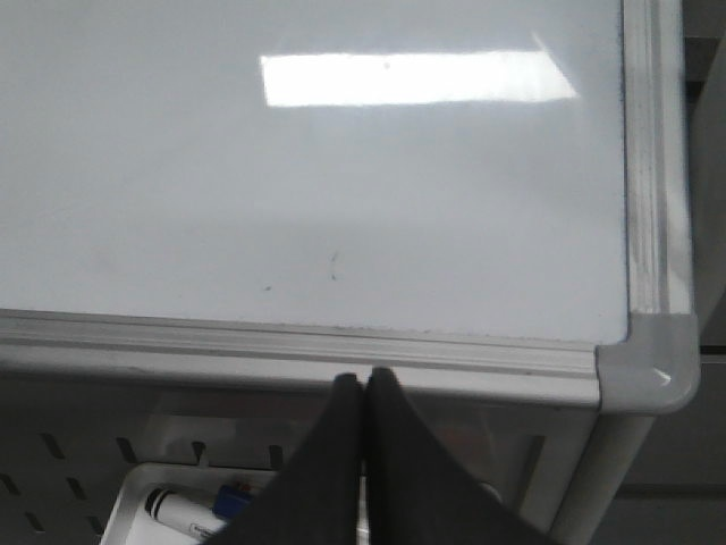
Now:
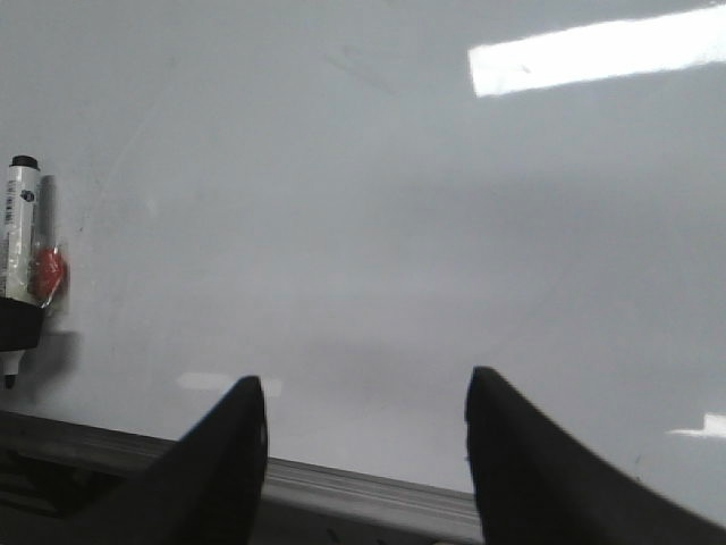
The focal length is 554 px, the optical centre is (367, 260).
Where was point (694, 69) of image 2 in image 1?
out of view
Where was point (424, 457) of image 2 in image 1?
[83, 269]
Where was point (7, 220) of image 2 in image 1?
out of view
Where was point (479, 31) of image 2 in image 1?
out of view
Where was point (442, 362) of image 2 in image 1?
[118, 155]
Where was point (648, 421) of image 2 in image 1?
[345, 211]
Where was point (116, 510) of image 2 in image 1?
on the gripper
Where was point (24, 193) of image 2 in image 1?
out of view
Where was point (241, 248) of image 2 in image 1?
out of view
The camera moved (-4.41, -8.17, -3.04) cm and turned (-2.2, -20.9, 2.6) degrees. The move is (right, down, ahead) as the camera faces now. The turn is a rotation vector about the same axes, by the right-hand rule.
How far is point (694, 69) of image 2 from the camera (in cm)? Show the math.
In image 1: out of view, so can't triangulate
Depth ≈ 20.7 cm
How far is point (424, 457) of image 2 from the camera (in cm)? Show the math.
In image 1: (83, 269)
Lens distortion: small
Without the rotation = (83, 269) rotated by (2.2, 20.9, -2.6) degrees = (307, 255)
Disparity in y = 255 - 457 = -202 px
Pixels from centre = 255 - 260 = -5 px
Depth = (focal length × move down - pixels from centre × move ahead) / disparity = (554 × (-8.17) - (-5) × (-3.04)) / (-202) = (-4526.18 - 15.2) / (-202) = -4541.38 / (-202) = 22.5 cm
